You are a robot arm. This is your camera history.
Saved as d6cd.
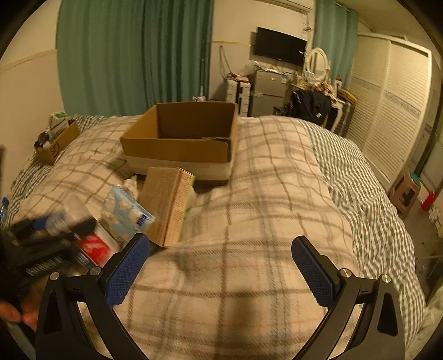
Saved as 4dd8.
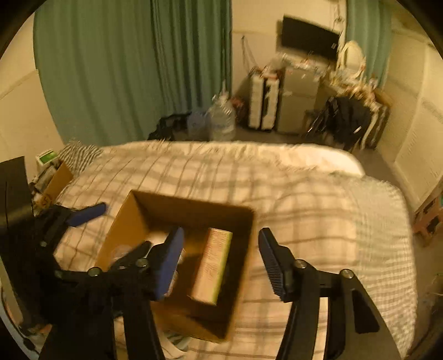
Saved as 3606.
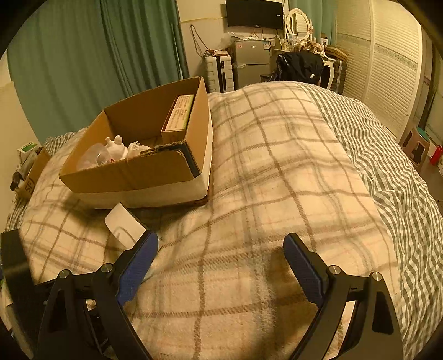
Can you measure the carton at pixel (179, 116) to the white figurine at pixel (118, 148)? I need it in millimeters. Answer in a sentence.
Between the carton at pixel (179, 116) and the white figurine at pixel (118, 148), the distance is 151 millimeters.
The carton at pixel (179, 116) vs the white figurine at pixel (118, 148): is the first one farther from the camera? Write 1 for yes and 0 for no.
0
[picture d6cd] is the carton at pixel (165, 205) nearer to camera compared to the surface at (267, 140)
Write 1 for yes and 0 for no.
1
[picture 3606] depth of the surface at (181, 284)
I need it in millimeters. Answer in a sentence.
The surface at (181, 284) has a depth from the camera of 122 millimeters.
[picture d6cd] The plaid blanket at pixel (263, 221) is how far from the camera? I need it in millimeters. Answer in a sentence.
Seen from the camera, the plaid blanket at pixel (263, 221) lies at a depth of 196 millimeters.
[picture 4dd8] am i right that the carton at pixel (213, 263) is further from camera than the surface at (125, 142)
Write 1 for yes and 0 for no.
0
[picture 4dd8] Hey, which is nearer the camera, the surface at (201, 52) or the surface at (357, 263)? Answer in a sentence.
In the comparison between the surface at (201, 52) and the surface at (357, 263), the closer to the camera is the surface at (357, 263).
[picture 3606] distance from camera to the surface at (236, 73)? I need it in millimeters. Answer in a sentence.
Looking through the camera, the surface at (236, 73) is about 1595 millimeters away.
